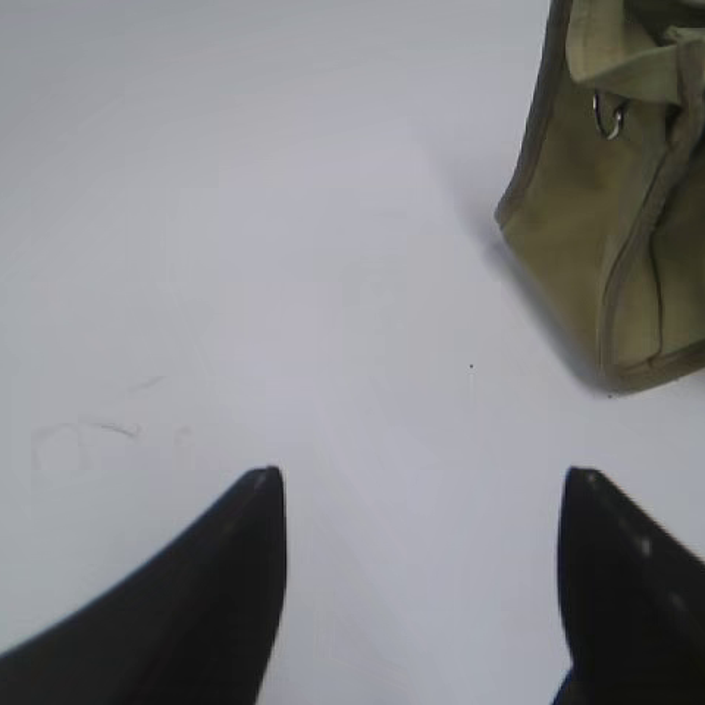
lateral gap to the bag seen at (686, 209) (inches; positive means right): 5.0
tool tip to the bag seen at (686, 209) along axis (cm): 24.2
